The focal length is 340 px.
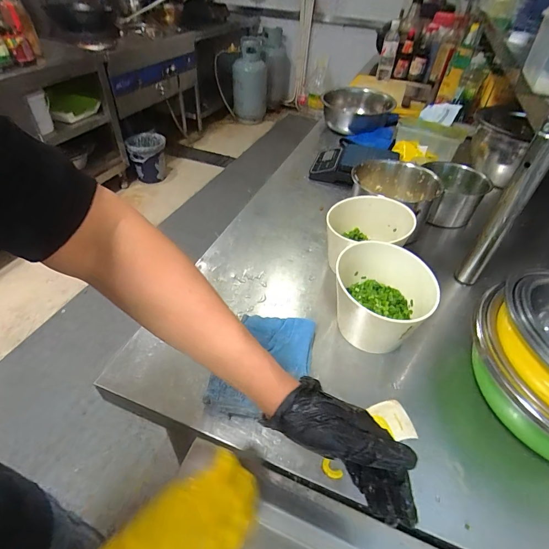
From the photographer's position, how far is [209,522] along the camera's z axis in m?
0.300

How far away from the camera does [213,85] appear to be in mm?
2580

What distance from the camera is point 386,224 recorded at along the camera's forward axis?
2.041 feet

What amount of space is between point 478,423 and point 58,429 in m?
1.307

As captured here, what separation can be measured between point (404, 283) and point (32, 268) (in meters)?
1.585

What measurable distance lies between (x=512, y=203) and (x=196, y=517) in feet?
1.904

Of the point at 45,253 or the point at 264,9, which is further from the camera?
the point at 264,9

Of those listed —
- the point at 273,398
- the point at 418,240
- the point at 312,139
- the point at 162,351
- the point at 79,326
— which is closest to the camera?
the point at 273,398

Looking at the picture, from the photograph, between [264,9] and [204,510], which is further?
[264,9]

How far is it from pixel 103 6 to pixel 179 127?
0.787 meters

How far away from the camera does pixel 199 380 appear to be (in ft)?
1.512

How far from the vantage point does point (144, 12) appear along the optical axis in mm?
2011

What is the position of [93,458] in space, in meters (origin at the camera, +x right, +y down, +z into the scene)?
(-0.609, 0.620, 1.132)

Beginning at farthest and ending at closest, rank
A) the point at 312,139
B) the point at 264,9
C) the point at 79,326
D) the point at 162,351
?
1. the point at 264,9
2. the point at 79,326
3. the point at 312,139
4. the point at 162,351

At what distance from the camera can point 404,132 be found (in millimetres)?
985

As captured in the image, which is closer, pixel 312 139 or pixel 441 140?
pixel 441 140

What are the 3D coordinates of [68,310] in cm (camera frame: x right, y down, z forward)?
(-90.2, 15.6, 147.2)

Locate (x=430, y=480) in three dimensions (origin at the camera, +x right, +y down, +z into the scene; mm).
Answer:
(177, 233, 380)

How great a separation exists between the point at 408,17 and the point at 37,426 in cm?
254.1

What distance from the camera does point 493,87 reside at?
1087mm

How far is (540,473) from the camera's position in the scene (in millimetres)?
390

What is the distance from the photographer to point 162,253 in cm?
27.8

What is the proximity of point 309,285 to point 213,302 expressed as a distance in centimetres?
32.7
